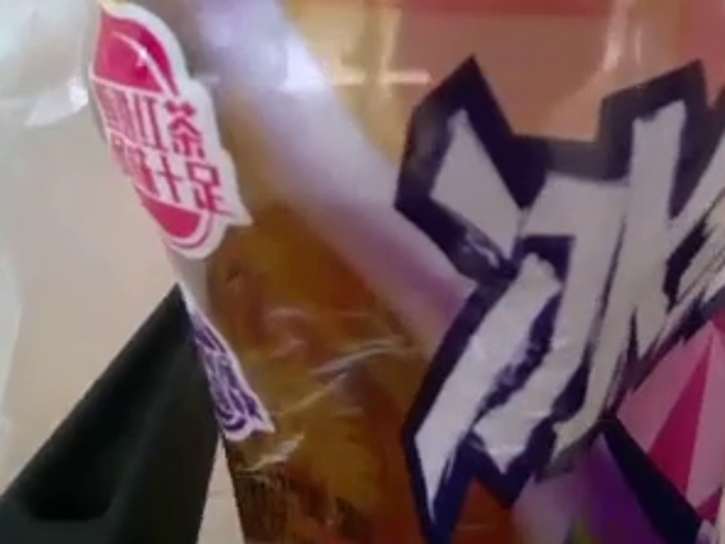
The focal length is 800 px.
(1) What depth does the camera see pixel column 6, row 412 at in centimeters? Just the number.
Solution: 16.4
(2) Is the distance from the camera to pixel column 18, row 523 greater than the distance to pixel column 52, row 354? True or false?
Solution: False
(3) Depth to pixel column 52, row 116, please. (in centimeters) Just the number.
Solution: 16.6
